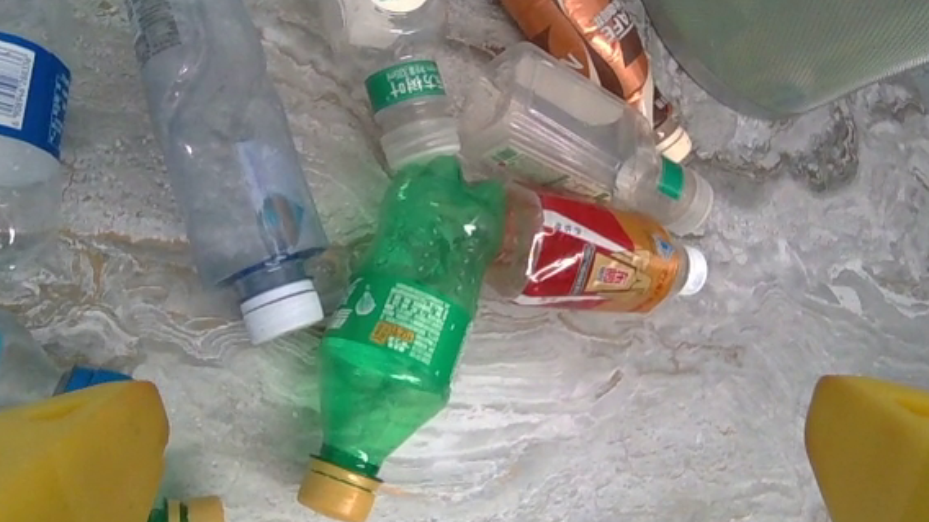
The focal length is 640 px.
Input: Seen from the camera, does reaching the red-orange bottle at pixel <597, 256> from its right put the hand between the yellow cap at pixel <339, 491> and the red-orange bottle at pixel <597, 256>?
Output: No
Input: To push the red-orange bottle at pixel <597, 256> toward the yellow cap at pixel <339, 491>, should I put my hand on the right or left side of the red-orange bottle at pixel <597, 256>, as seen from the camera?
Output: Right
